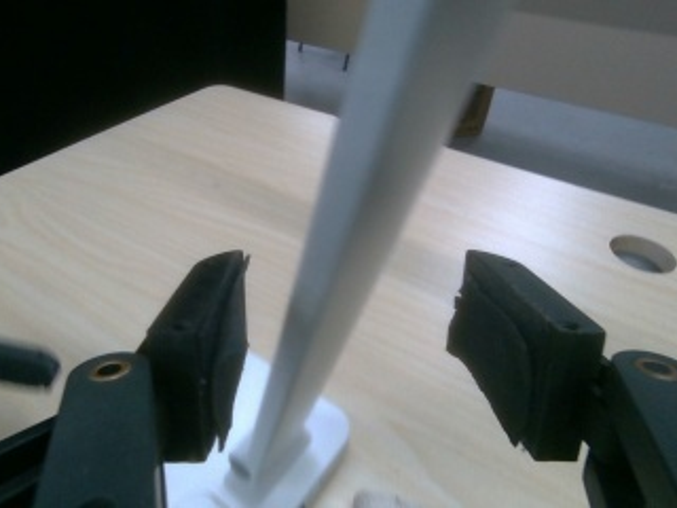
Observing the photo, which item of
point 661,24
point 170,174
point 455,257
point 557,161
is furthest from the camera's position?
point 557,161

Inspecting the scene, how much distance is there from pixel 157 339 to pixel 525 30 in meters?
1.653

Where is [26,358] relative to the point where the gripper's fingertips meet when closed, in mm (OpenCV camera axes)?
(-151, 43, 97)

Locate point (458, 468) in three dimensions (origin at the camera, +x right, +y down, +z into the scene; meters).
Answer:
(0.063, 0.114, 0.247)

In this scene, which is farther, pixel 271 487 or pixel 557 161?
pixel 557 161

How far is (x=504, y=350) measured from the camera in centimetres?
8.3

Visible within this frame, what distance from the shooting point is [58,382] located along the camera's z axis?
26.7 centimetres

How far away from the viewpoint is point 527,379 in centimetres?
7.5

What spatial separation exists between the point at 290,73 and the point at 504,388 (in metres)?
2.607

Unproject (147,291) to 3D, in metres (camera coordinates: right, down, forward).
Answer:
(-0.141, 0.027, 0.330)

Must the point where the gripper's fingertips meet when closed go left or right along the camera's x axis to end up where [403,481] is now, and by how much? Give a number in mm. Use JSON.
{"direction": "right", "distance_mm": 31}

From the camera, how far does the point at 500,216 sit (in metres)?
0.428

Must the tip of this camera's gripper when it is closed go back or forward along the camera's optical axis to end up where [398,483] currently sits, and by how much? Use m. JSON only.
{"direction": "forward", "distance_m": 0.125}

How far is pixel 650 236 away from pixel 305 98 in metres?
1.993

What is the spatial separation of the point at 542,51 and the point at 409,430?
4.948 feet

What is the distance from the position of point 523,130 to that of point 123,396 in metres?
2.276

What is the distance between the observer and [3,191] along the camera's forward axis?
1.359ft

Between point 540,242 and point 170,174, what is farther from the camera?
point 170,174

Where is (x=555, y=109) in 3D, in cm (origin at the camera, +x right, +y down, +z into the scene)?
(105.1, -70.5, 229.0)

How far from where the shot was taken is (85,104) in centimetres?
102.1

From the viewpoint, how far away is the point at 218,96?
60.8cm

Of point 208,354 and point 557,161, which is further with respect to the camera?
point 557,161

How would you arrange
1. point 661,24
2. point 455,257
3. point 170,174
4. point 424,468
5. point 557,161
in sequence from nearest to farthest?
1. point 424,468
2. point 455,257
3. point 170,174
4. point 661,24
5. point 557,161

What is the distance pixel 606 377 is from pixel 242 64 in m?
1.565

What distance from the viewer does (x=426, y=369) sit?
0.294 m

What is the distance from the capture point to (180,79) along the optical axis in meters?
1.247

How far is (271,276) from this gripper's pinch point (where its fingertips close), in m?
0.244
